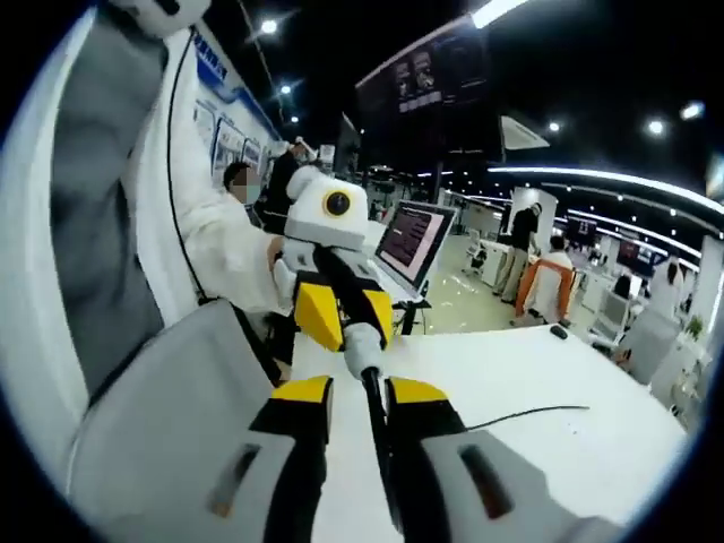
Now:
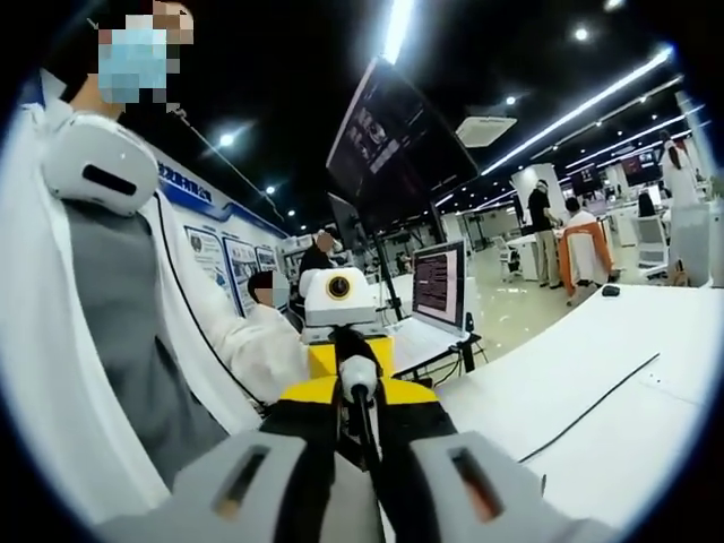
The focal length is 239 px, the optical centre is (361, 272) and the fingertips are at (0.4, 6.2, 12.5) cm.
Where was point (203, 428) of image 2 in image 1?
[135, 296]
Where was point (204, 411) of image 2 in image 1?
[142, 278]
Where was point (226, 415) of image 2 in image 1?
[164, 293]
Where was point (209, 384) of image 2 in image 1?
[158, 252]
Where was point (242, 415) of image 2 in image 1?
[181, 299]
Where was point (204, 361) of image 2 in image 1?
[161, 225]
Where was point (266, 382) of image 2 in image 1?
[217, 273]
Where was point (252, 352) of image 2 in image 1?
[214, 235]
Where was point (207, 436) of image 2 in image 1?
[137, 306]
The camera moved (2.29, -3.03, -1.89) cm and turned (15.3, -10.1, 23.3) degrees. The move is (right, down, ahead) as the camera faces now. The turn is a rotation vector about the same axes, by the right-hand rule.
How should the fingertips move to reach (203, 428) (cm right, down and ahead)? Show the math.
In image 1: (135, 296)
Lens distortion: too large to triangulate
Depth by eye ≈ 18.1 cm
Right of the camera ≈ -17.9 cm
Down from the camera ≈ 17.7 cm
Offset = (right, down, depth) - fingertips = (-17.9, 17.7, 18.1) - (0.4, 6.2, 12.5) = (-18.3, 11.5, 5.6) cm
Would the fingertips close on that exact spot? no
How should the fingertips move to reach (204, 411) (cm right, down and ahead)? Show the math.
In image 1: (142, 278)
Lens distortion: too large to triangulate
Depth by eye ≈ 20.2 cm
Right of the camera ≈ -18.7 cm
Down from the camera ≈ 16.6 cm
Offset = (right, down, depth) - fingertips = (-18.7, 16.6, 20.2) - (0.4, 6.2, 12.5) = (-19.1, 10.4, 7.7) cm
Would the fingertips close on that exact spot? no
